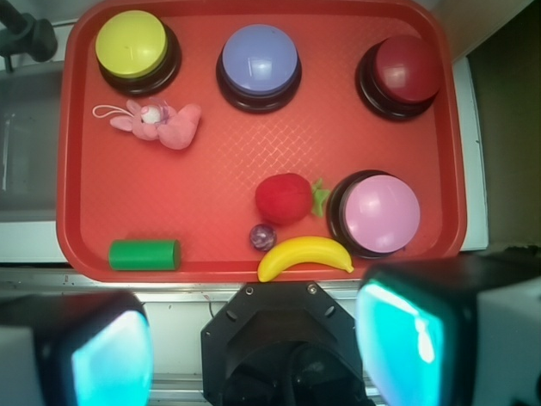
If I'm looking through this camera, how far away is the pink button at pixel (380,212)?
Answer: 257 millimeters
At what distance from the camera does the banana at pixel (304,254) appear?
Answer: 265 millimeters
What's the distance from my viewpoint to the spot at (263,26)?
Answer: 268 millimeters
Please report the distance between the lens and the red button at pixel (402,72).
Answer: 266 millimeters
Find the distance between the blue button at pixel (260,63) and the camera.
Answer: 262 millimeters
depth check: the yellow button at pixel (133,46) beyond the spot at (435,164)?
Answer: No
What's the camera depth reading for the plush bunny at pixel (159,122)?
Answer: 260 millimeters
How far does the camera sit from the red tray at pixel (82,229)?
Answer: 271 millimeters
